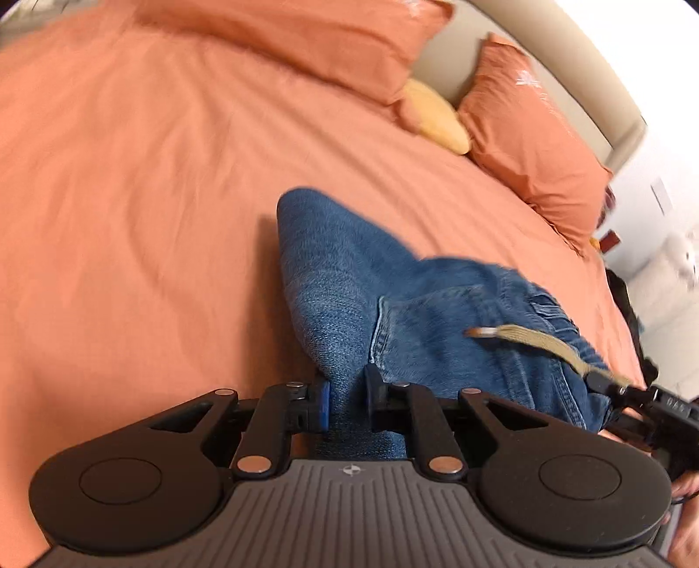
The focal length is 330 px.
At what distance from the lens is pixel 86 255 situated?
0.169 meters

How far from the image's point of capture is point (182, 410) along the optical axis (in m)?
0.079

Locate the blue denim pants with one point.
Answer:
(393, 297)

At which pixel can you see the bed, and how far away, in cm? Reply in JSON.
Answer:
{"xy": [130, 196], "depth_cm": 21.2}

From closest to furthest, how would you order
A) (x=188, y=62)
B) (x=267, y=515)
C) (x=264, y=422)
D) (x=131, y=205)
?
1. (x=267, y=515)
2. (x=264, y=422)
3. (x=131, y=205)
4. (x=188, y=62)

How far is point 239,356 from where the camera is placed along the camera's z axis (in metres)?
0.195

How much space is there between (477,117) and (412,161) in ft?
1.293

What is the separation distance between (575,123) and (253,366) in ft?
4.308

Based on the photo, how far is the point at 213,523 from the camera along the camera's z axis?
4.3 cm

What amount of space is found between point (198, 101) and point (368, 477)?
0.440 meters

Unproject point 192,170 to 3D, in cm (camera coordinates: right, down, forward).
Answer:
(-14.8, -11.4, 26.0)

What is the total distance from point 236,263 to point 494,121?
804 mm

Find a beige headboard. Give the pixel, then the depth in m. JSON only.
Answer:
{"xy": [581, 87], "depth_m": 0.777}

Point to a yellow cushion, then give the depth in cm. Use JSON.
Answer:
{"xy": [436, 118], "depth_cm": 67.3}

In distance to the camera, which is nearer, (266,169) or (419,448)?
(419,448)

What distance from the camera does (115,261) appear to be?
18.0 centimetres

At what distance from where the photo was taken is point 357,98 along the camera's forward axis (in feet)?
1.928

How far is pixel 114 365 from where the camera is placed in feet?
0.489

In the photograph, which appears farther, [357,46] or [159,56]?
[357,46]

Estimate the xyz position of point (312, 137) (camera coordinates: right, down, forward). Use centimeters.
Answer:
(-5.3, -21.0, 39.8)

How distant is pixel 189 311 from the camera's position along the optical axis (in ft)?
0.634
